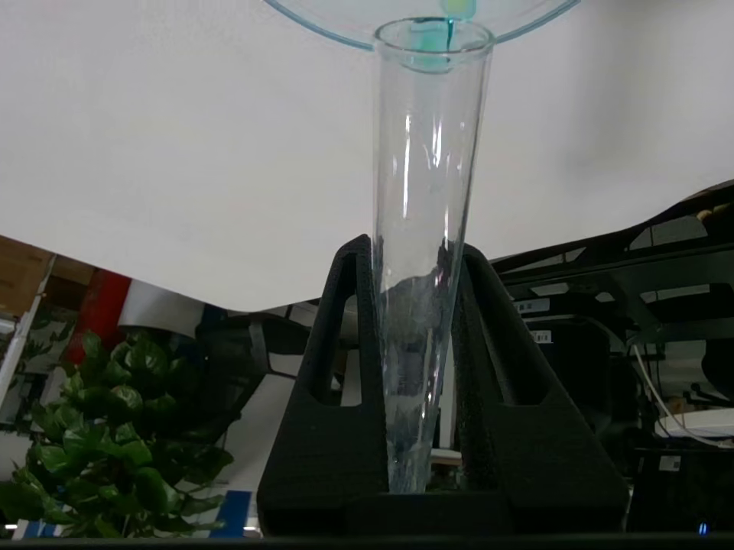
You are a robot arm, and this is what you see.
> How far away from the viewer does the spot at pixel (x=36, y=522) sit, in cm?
204 centimeters
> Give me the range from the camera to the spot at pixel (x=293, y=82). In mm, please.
194 millimeters
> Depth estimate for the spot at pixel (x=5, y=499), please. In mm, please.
2019 millimeters
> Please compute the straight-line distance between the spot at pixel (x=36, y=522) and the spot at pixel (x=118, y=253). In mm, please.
2261 millimeters
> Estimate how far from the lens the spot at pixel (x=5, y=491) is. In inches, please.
80 inches
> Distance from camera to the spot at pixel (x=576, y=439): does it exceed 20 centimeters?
No
